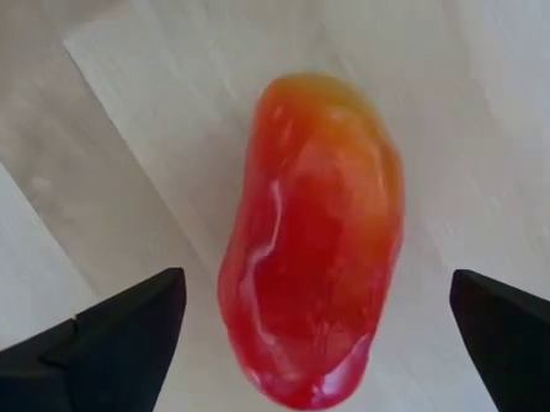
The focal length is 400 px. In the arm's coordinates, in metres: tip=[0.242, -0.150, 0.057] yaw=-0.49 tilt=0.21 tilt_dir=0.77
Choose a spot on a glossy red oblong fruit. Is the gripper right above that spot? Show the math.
Glossy red oblong fruit: at (315, 241)
Going straight down, the gripper lands at: (316, 272)
Gap right in the picture ≈ 0.001 m
Gap up in the picture ≈ 0.009 m
Picture right, in the arm's axes = (cos(yaw), sin(yaw)) = (cos(-0.49), sin(-0.49)) = (0.882, -0.471)
Picture up, in the arm's axes = (-sin(yaw), cos(yaw)) = (0.471, 0.882)
Move = gap right × picture right + gap up × picture up = 0.001 × (0.882, -0.471) + 0.009 × (0.471, 0.882) = (0.005, 0.007) m
New position = tip + move = (0.242, -0.150) + (0.005, 0.007) = (0.247, -0.143) m
Length of the move = √(0.005² + 0.007²) = 0.009 m
Lined up (within 0.02 m)? 0.009 < 0.02, so yes
